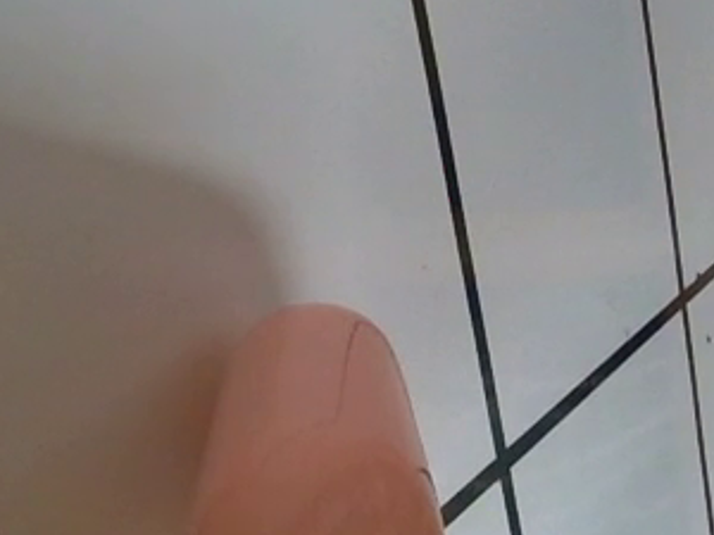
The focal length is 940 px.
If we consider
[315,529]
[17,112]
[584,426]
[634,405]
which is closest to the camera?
[315,529]

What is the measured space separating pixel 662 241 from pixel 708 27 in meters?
0.072

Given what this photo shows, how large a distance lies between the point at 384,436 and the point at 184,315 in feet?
0.153

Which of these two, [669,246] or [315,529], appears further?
[669,246]

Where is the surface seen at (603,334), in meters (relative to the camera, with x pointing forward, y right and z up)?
(0.212, 0.054, -0.015)

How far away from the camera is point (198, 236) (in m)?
0.118

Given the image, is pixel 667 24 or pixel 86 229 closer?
pixel 86 229

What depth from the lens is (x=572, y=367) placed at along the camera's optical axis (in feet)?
0.656

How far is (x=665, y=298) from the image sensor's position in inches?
9.55

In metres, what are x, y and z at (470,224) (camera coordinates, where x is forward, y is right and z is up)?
(0.169, 0.020, 0.007)

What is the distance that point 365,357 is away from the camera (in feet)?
0.318

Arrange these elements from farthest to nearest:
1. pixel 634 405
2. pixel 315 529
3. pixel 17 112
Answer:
pixel 634 405
pixel 17 112
pixel 315 529

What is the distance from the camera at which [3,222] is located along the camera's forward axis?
0.316 feet

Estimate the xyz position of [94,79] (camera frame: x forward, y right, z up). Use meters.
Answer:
(0.106, -0.030, 0.021)

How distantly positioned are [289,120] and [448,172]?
0.135ft

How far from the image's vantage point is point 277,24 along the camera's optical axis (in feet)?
0.432

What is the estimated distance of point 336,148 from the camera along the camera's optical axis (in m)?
0.140

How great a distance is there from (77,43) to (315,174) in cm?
4.2

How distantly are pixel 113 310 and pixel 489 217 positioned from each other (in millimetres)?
86

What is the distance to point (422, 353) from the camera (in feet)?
0.511

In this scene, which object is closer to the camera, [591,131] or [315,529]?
[315,529]

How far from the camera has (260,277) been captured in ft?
0.415

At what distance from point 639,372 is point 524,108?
0.077m
